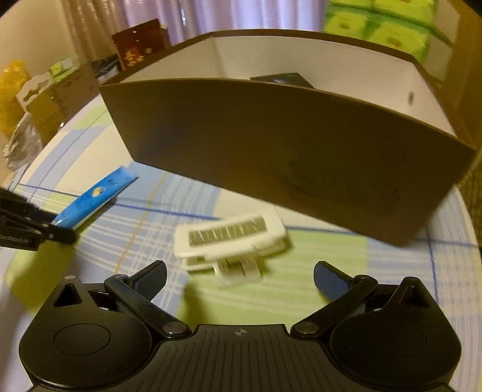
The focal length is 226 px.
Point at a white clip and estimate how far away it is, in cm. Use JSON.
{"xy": [232, 241], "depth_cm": 16.6}
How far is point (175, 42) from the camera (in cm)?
108.2
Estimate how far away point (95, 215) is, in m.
0.235
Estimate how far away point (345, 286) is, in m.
0.094
